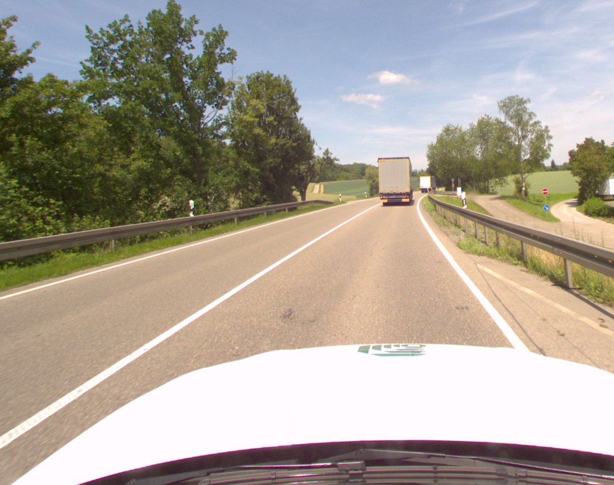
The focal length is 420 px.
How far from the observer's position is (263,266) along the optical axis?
897 centimetres

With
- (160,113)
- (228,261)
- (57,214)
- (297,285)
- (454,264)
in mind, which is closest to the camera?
(297,285)

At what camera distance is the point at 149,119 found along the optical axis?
19.9 metres

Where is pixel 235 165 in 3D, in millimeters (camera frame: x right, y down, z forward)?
(-4554, -5186, 29418)

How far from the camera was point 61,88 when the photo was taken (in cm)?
1336

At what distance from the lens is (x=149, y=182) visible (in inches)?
790

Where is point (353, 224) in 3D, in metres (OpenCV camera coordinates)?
(2.14, -0.79, 18.25)

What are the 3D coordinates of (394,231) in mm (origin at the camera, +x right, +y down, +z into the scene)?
(3134, -371, 14522)

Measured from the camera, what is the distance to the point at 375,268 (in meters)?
7.99

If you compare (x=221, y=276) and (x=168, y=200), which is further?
(x=168, y=200)

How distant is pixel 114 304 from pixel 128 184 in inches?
610

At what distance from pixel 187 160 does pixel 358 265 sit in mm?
16670

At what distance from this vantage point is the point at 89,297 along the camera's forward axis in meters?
7.24

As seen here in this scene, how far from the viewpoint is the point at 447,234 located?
12980mm

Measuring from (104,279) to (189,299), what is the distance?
277 centimetres

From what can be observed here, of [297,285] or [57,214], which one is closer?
[297,285]

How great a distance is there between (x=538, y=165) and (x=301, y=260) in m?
60.5

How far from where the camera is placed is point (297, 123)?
35595 millimetres

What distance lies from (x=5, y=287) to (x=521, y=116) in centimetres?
5898

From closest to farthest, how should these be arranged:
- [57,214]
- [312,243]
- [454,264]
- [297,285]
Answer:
[297,285] < [454,264] < [312,243] < [57,214]

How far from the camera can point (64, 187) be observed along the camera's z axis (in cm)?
1457

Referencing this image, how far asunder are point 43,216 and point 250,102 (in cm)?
2040

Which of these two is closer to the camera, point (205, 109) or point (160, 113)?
point (160, 113)
